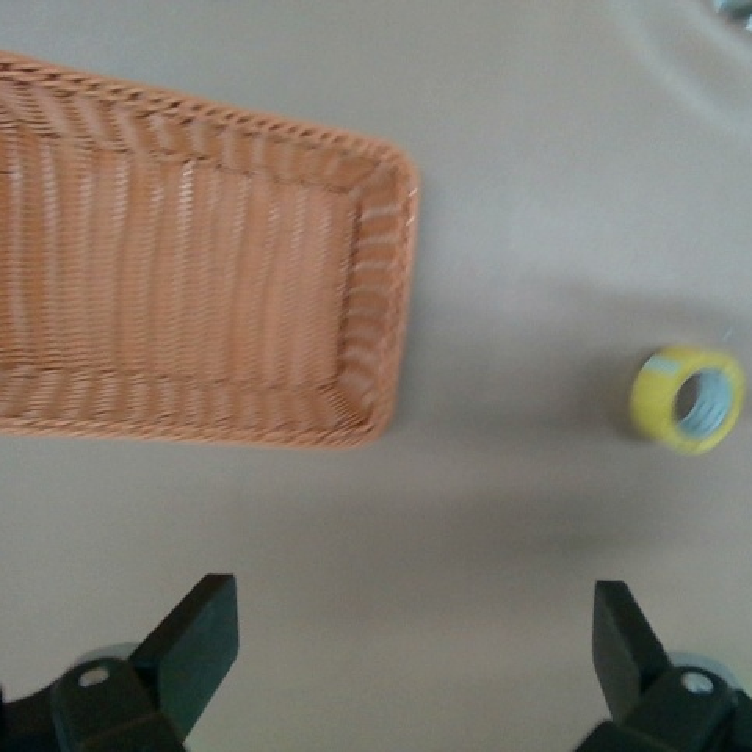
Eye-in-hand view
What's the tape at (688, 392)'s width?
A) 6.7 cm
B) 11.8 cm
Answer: B
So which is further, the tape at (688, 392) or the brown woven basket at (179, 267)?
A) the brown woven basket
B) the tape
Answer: B
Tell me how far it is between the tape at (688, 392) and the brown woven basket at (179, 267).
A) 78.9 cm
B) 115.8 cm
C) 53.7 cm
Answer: C
